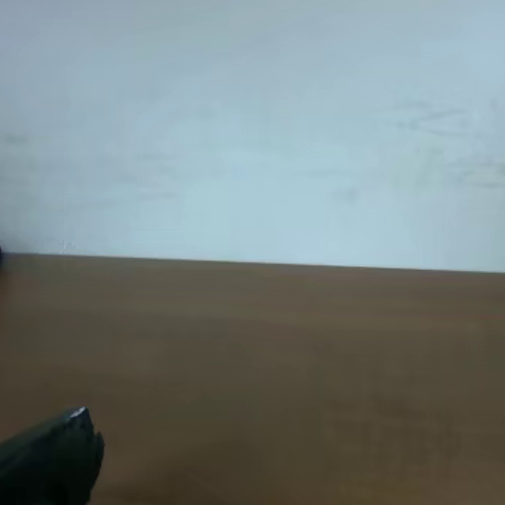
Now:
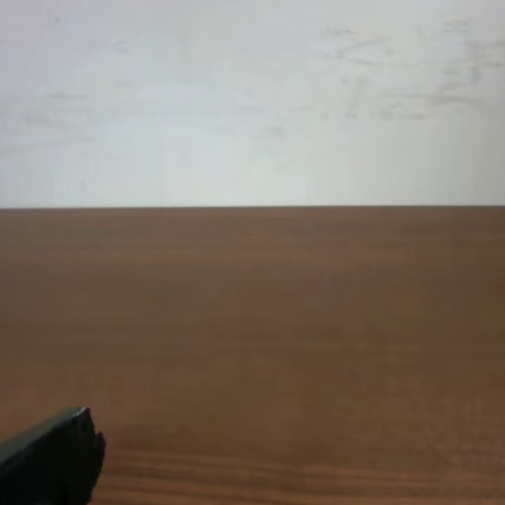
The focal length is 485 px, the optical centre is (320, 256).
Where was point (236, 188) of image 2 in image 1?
[305, 247]
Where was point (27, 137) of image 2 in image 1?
[117, 192]
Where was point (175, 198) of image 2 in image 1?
[246, 254]
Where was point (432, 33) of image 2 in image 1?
out of view
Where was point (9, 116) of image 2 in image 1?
[103, 173]
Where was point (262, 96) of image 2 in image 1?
[336, 161]
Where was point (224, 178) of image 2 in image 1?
[294, 237]
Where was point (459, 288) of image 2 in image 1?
out of view
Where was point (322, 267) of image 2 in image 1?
[389, 333]
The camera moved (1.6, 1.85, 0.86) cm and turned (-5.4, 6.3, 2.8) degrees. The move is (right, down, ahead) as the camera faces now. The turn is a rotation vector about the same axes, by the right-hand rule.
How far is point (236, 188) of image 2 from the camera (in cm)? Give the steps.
In image 1: (305, 247)
Lens distortion: small
Corrected for the turn = (305, 247) rotated by (5.4, -6.3, -2.8) degrees = (249, 203)
Shift in y = 203 - 188 = 15 px
Pixels from centre = 203 - 256 = -53 px
Depth = (focal length × move down - pixels from centre × move ahead) / shift = (485 × 1.85 - (-53) × 0.86) / 15 = (897.25 - (-45.58)) / 15 = 942.83 / 15 = 62.9 cm
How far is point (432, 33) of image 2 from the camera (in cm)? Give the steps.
In image 1: out of view, so can't triangulate
Depth by eye ≈ 52.5 cm
